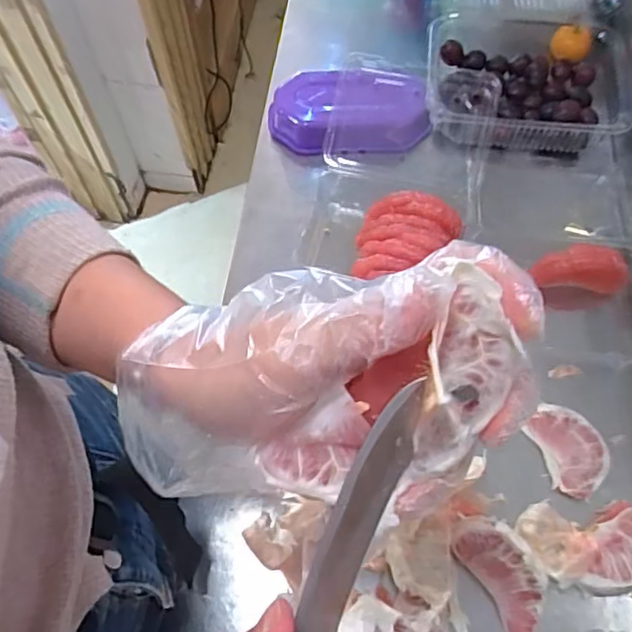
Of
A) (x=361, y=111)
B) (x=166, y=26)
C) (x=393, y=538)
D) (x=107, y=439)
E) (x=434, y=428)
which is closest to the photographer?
(x=434, y=428)

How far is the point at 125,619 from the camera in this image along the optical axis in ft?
1.200

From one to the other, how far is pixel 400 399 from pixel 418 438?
1.5 cm

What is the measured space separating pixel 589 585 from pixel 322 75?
58.7 centimetres

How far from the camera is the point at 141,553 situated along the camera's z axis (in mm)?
384

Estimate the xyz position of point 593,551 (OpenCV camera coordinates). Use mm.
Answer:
(227, 192, 480)

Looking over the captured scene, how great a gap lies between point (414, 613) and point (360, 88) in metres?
0.537

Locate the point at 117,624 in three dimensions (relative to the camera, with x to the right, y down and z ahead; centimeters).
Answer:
(-12.1, 18.8, 35.8)

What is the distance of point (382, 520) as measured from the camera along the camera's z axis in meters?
0.206

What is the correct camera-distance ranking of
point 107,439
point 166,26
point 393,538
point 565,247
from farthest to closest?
point 166,26 → point 565,247 → point 393,538 → point 107,439

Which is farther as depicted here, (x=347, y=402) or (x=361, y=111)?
(x=361, y=111)

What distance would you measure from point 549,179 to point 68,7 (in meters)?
0.969

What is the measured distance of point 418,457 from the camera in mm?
204

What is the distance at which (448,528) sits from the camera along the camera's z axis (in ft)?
1.643

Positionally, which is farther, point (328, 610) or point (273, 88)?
point (273, 88)

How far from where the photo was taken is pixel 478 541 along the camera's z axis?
48.8 cm

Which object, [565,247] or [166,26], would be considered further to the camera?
[166,26]

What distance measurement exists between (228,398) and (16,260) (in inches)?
5.35

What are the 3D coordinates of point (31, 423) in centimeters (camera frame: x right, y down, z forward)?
(-14.6, 5.5, 30.3)

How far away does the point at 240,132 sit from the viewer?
68.54 inches

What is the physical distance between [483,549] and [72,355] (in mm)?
368

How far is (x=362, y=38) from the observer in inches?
31.24

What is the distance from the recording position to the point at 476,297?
7.73 inches
